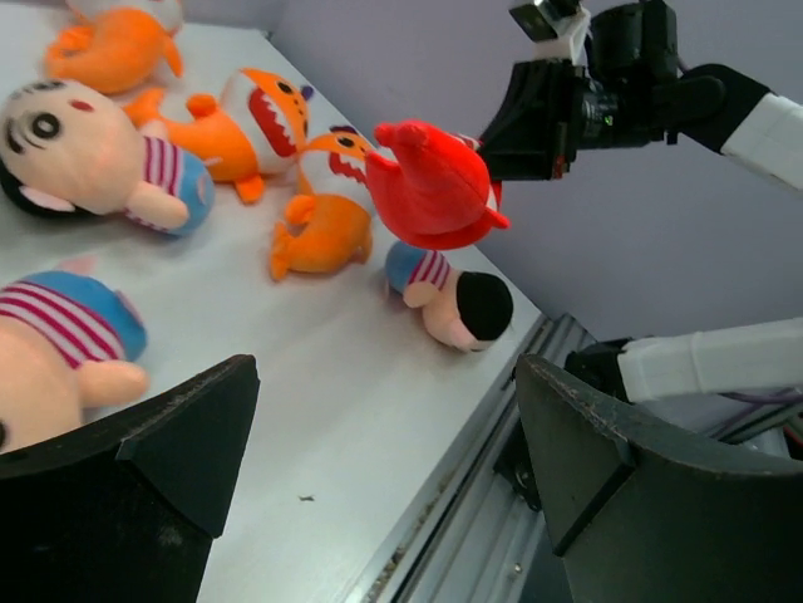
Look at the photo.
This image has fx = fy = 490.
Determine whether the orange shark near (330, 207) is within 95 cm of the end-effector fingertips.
Yep.
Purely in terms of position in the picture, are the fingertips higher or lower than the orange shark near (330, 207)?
Lower.
